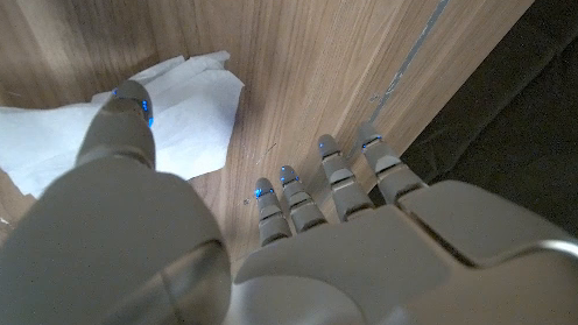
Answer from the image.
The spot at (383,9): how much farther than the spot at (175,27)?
9.2 cm
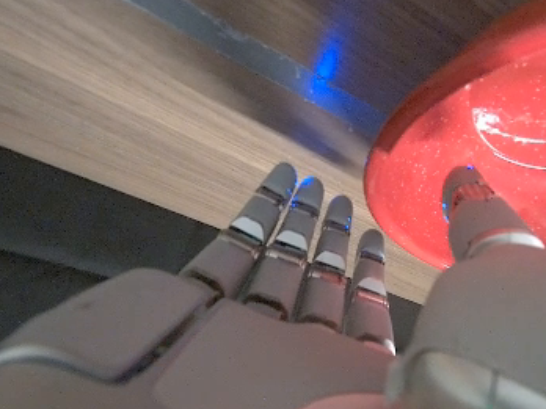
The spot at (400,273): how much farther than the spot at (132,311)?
30.1 cm
